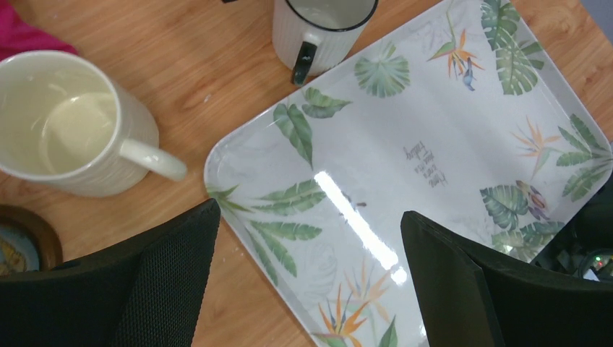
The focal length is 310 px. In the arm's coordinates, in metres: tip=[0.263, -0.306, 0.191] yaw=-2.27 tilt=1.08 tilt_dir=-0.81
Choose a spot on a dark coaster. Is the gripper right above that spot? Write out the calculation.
Dark coaster: pixel (30, 246)
Going straight down, the gripper lands at: (277, 226)
Error right in the image ≈ -0.207 m
Error up in the image ≈ -0.023 m
Image right, in the arm's axes = (cos(yaw), sin(yaw)) = (cos(-2.27), sin(-2.27)) = (-0.644, -0.765)
Image up, in the arm's axes = (-sin(yaw), cos(yaw)) = (0.765, -0.644)
Move = error right × image right + error up × image up = -0.207 × (-0.644, -0.765) + (-0.023) × (0.765, -0.644) = (0.116, 0.173) m
Target = tip + move = (0.263, -0.306) + (0.116, 0.173) = (0.379, -0.133) m
Length of the move = √(0.116² + 0.173²) = 0.208 m
Lined up (within 0.02 m)? 0.208 ≥ 0.02, so no
